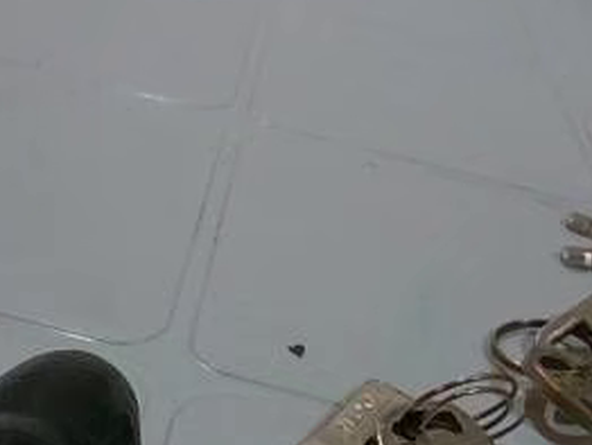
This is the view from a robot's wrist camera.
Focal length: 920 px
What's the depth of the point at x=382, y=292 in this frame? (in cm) It's about 19.5 centimeters away.
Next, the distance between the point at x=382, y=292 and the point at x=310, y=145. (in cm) Just about 6.9 centimeters.
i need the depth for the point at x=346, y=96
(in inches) I'd estimate 11.3 inches.
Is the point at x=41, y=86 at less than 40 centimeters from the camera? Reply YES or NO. YES.
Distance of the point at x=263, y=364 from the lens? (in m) The camera is 0.170 meters from the point at x=263, y=364.
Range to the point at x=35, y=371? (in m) 0.092 meters from the camera.
